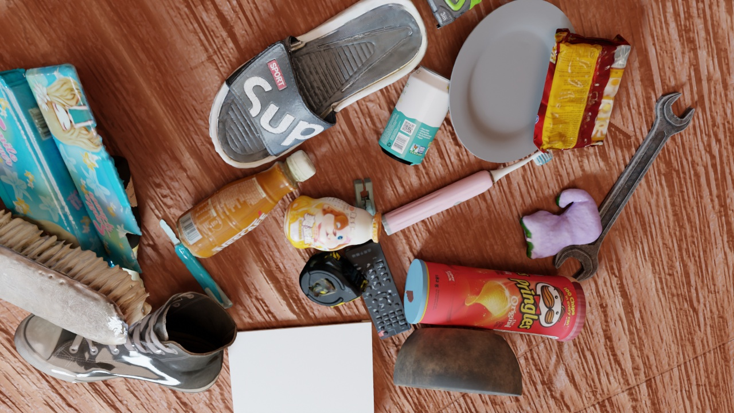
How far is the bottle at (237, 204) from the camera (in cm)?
59.7
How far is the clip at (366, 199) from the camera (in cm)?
63.9
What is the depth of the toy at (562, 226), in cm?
67.2
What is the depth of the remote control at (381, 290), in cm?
68.9
